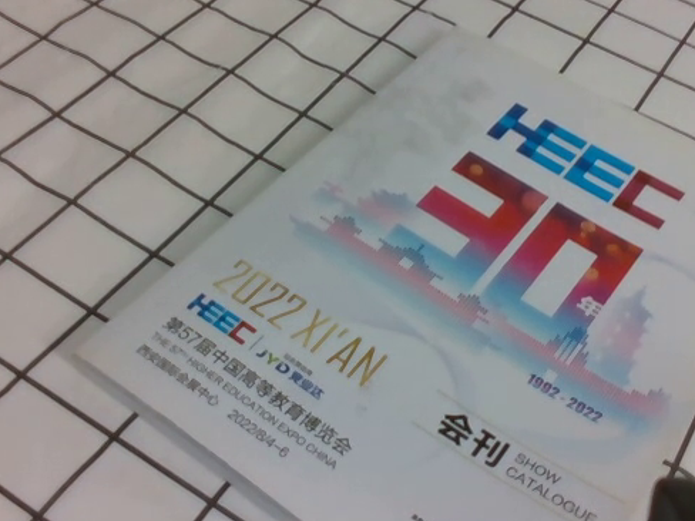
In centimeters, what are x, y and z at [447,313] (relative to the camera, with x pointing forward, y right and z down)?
(37.5, 4.4, 2.3)

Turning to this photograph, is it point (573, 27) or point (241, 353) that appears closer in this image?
point (241, 353)

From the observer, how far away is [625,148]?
1.487 feet

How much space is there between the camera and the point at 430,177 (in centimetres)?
42.6

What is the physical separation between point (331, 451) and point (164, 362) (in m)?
0.08

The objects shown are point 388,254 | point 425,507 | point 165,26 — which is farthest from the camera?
point 165,26

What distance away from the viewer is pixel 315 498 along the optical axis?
12.59 inches

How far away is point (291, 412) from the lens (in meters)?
0.34

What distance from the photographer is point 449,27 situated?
0.52 m

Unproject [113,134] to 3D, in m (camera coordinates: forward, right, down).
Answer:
(0.445, -0.118, -0.063)

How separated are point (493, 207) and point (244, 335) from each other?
5.48 inches

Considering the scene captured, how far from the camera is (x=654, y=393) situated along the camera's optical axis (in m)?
0.36

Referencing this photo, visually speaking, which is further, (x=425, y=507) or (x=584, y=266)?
(x=584, y=266)

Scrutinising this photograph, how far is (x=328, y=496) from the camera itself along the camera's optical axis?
32.0 centimetres

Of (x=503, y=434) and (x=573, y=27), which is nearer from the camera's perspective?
(x=503, y=434)

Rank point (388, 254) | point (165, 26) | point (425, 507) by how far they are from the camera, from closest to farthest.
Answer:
point (425, 507)
point (388, 254)
point (165, 26)

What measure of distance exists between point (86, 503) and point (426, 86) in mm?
276

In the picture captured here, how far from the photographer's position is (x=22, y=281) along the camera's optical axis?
0.39 meters

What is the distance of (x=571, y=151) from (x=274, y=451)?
0.23 metres

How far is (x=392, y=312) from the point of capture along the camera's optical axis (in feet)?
1.22

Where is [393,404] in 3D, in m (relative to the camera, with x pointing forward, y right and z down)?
(0.344, 0.019, 0.058)

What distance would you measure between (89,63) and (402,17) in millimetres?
183

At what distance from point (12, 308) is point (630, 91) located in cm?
35.2
